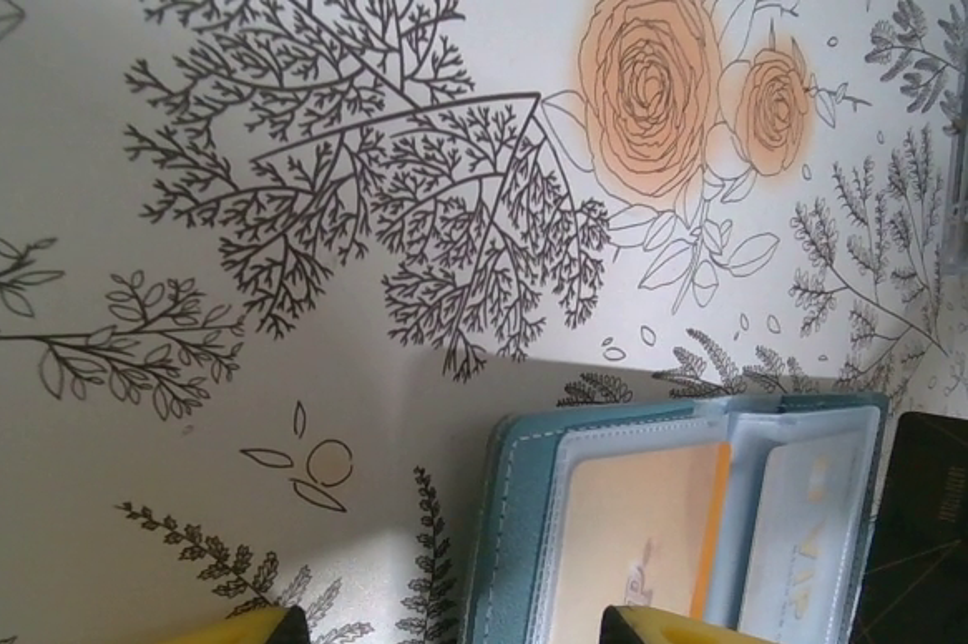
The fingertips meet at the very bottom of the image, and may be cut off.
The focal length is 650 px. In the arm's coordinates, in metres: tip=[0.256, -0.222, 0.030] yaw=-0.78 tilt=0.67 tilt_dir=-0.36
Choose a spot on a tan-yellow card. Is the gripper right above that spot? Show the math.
Tan-yellow card: at (641, 522)
Where the gripper would land: (394, 591)
Error right in the image ≈ 0.047 m
Error up in the image ≈ 0.005 m
Image right, in the arm's axes = (cos(yaw), sin(yaw)) = (cos(-0.78), sin(-0.78)) = (0.711, -0.703)
Image up, in the arm's axes = (-sin(yaw), cos(yaw)) = (0.703, 0.711)
Move = error right × image right + error up × image up = 0.047 × (0.711, -0.703) + 0.005 × (0.703, 0.711) = (0.037, -0.029) m
Target = tip + move = (0.256, -0.222) + (0.037, -0.029) = (0.293, -0.251) m
Distance to move = √(0.037² + (-0.029)²) = 0.047 m
Lined up (within 0.02 m)? 0.047 ≥ 0.02, so no
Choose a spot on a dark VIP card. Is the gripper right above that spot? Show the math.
Dark VIP card: at (910, 626)
Where the gripper would land: (394, 591)
Error right in the image ≈ 0.150 m
Error up in the image ≈ -0.047 m
Image right, in the arm's axes = (cos(yaw), sin(yaw)) = (cos(-0.78), sin(-0.78)) = (0.711, -0.703)
Image up, in the arm's axes = (-sin(yaw), cos(yaw)) = (0.703, 0.711)
Move = error right × image right + error up × image up = 0.150 × (0.711, -0.703) + (-0.047) × (0.703, 0.711) = (0.074, -0.139) m
Target = tip + move = (0.256, -0.222) + (0.074, -0.139) = (0.330, -0.361) m
Distance to move = √(0.074² + (-0.139)²) = 0.157 m
Lined up (within 0.02 m)? 0.157 ≥ 0.02, so no
